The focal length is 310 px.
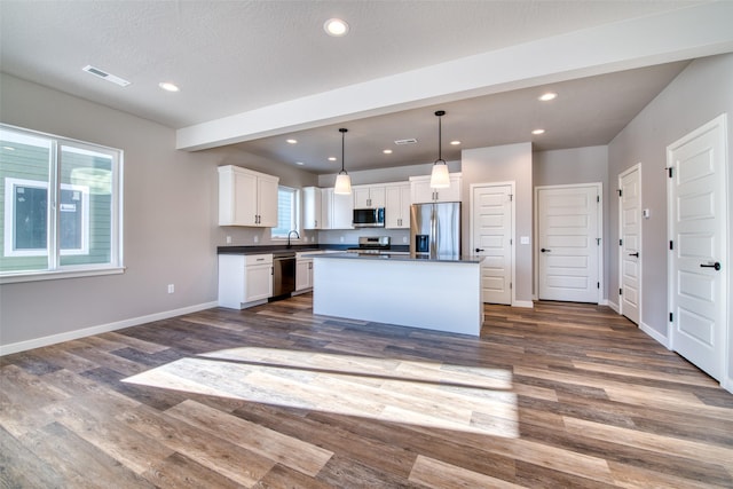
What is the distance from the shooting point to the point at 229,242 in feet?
17.6

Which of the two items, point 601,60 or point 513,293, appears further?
point 513,293

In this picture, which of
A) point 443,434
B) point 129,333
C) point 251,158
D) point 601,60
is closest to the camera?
point 443,434

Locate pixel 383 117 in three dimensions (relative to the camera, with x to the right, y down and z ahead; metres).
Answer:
(0.21, -1.61, 3.96)

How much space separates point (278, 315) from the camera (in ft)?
14.9

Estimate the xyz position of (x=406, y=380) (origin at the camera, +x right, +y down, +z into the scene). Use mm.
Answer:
(313, 1078, 2471)

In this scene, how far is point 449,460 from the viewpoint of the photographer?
1.60 m

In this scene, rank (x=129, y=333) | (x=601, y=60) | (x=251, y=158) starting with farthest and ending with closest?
(x=251, y=158) → (x=129, y=333) → (x=601, y=60)

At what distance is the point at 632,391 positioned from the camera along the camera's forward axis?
231 centimetres

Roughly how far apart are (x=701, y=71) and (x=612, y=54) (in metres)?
1.03

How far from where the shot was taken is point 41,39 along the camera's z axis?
2.47 metres

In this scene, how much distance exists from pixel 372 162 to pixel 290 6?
4297 millimetres

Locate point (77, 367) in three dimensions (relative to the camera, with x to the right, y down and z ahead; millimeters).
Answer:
(-2533, 1073, 2734)

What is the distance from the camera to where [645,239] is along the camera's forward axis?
3.70 m

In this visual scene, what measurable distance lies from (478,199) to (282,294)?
152 inches

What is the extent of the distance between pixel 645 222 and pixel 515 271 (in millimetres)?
1799

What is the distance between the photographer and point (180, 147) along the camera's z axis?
4.45 metres

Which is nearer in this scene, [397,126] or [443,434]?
[443,434]

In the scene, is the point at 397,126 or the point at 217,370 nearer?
the point at 217,370

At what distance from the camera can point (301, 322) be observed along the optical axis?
4.15 m

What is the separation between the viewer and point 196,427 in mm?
1877

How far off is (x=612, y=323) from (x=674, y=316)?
3.64 ft

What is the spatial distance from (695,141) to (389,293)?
3.26 metres
